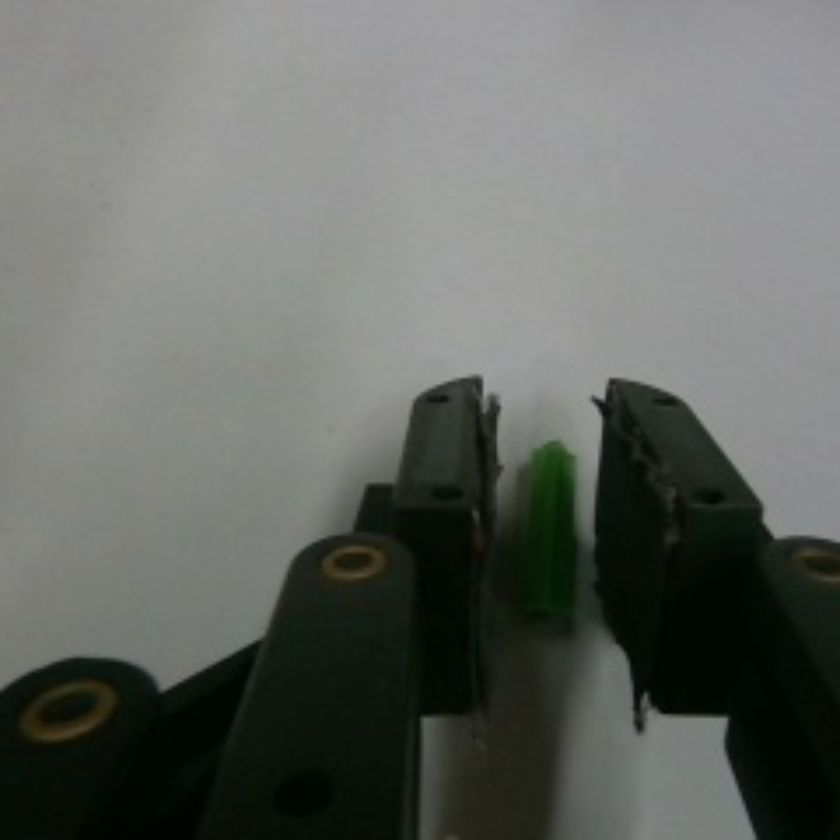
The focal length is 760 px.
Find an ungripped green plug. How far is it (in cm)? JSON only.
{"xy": [544, 526], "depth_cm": 10.2}
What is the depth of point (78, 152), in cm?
12.9
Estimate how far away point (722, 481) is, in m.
0.07
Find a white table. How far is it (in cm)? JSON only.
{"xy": [82, 225], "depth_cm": 12.4}
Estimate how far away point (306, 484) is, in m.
0.11
